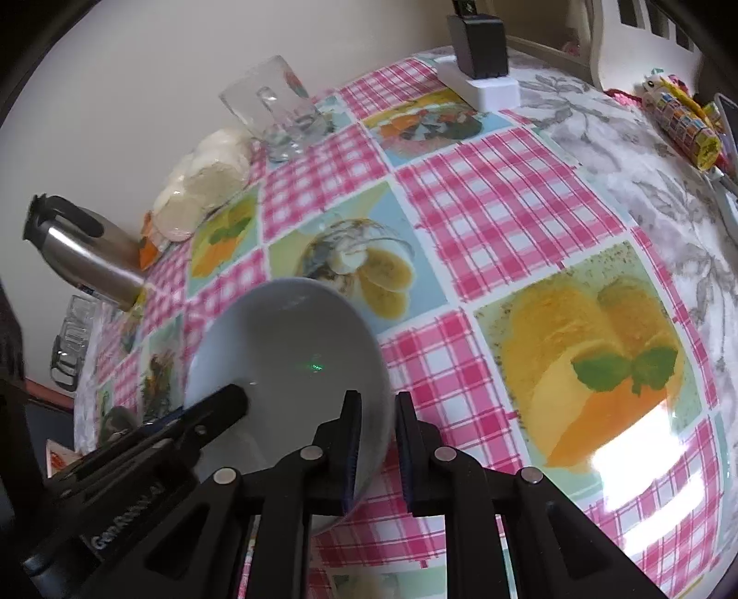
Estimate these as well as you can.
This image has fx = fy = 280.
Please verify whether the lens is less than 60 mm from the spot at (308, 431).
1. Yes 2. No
2.

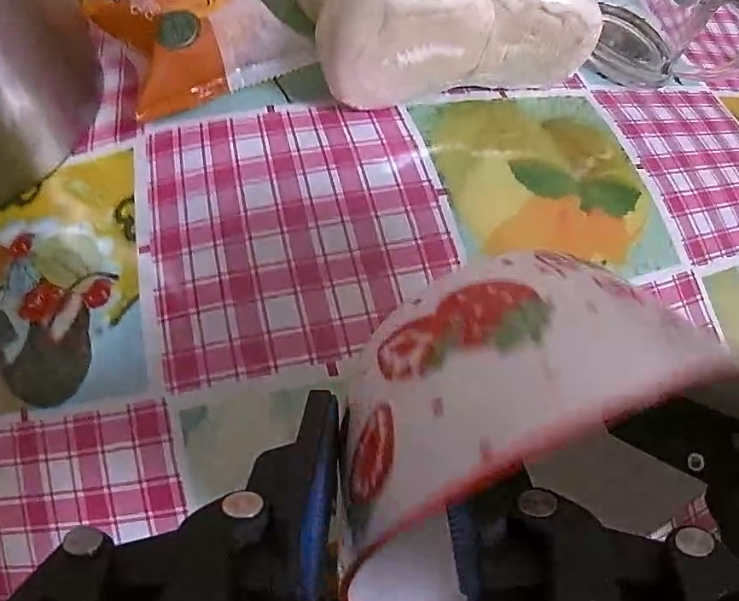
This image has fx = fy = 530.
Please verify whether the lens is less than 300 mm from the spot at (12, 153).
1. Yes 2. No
1.

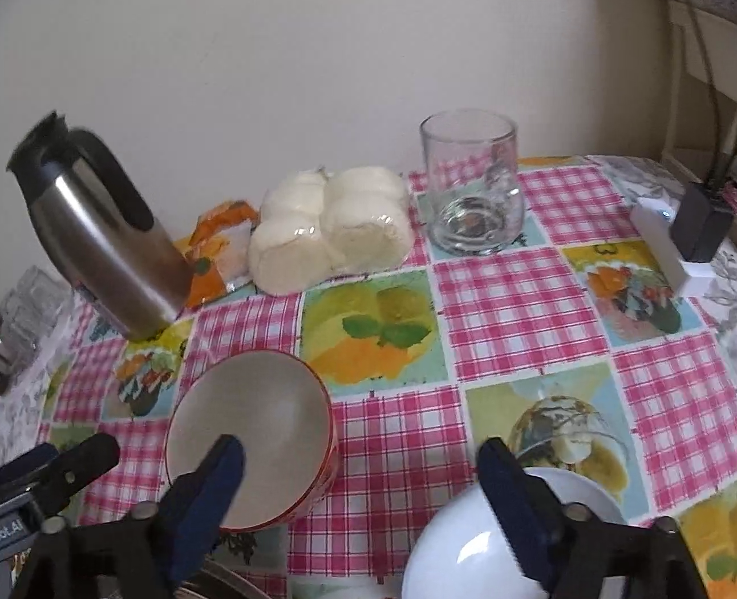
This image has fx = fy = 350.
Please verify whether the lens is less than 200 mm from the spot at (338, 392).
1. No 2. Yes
1.

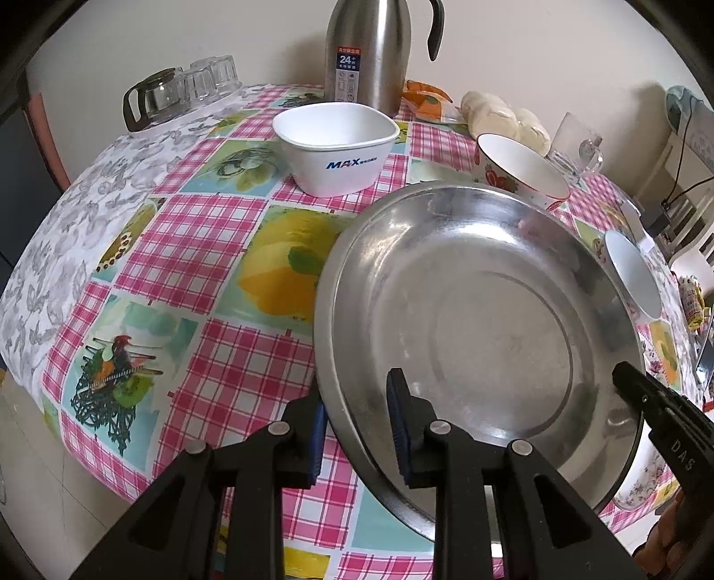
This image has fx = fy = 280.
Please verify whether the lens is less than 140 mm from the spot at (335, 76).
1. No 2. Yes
1.

